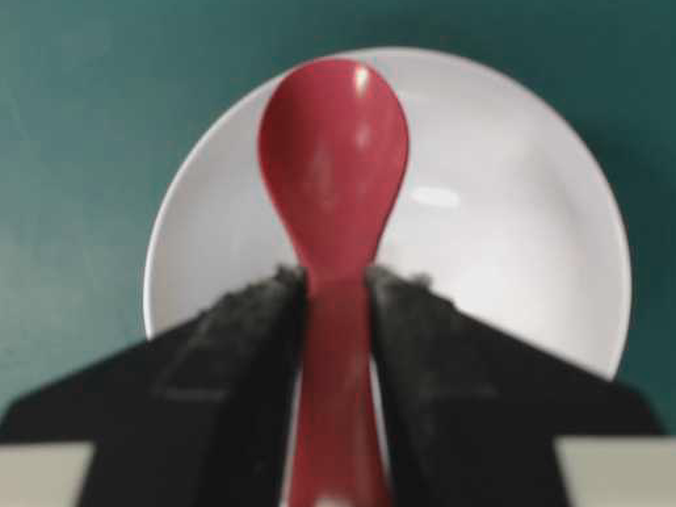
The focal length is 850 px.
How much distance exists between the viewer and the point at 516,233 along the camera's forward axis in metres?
0.303

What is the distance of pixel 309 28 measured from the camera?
0.359m

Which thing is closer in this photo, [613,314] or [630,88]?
[613,314]

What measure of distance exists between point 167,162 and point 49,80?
0.070 metres

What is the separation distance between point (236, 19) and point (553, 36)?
13.2cm

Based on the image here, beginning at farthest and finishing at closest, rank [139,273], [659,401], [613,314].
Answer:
[139,273]
[659,401]
[613,314]

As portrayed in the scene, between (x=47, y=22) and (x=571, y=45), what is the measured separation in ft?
0.749

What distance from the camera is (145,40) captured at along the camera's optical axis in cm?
37.3

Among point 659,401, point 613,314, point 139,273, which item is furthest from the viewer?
point 139,273

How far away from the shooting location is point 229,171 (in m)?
0.296

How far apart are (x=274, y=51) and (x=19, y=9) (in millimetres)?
124

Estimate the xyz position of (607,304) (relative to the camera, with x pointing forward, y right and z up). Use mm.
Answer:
(253, 80, -15)

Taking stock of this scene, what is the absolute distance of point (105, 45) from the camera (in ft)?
1.236

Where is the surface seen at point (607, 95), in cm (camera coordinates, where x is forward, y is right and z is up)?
(32.8, 10.4, 6.1)

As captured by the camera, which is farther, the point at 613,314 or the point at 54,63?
the point at 54,63

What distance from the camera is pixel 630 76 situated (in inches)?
12.90

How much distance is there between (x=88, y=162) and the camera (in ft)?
1.209

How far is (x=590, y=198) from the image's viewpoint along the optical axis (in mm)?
261

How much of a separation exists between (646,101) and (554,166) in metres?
0.077

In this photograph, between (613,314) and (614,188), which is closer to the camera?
(613,314)

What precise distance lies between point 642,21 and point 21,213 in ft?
0.880

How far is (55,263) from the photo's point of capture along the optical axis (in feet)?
1.192

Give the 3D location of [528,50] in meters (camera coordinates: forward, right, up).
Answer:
(0.338, 0.075, 0.080)
